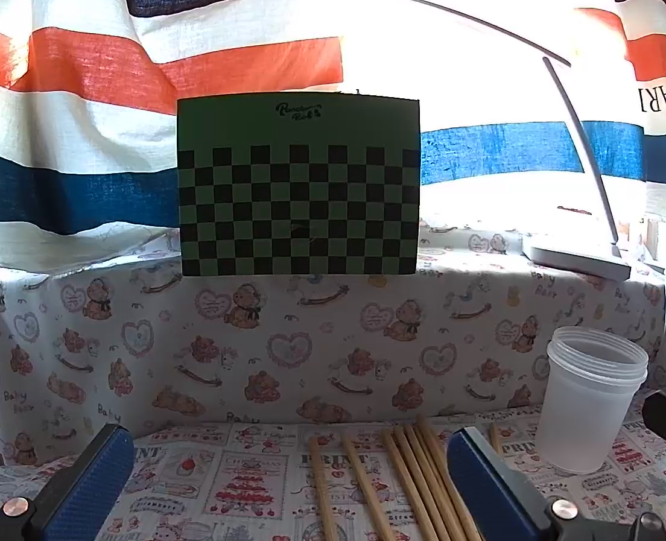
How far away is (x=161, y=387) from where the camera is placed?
0.938 feet

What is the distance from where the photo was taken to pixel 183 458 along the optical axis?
9.81 inches

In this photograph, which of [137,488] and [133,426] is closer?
[137,488]

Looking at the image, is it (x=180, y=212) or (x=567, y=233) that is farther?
(x=567, y=233)

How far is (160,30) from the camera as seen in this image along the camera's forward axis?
0.28 m

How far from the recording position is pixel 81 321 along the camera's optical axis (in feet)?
0.89

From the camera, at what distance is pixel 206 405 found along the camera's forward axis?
0.30 meters

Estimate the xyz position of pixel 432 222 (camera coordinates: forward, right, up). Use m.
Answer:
(0.412, 0.114, 0.057)

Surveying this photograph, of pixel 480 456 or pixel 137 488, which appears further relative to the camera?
pixel 137 488

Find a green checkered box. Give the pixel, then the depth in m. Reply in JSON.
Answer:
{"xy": [299, 187], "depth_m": 0.252}

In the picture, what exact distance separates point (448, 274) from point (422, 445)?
0.15 meters

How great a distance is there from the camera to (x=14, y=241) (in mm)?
239

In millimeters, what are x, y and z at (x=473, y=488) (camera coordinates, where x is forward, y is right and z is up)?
(80, 39, -55)

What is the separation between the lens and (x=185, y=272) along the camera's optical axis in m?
0.26

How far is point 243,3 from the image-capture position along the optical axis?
271 mm

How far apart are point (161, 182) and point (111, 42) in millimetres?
149

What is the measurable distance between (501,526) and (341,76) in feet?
1.46

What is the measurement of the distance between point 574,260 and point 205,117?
36.9cm

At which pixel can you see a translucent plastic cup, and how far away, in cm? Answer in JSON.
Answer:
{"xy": [589, 401], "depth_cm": 22.1}
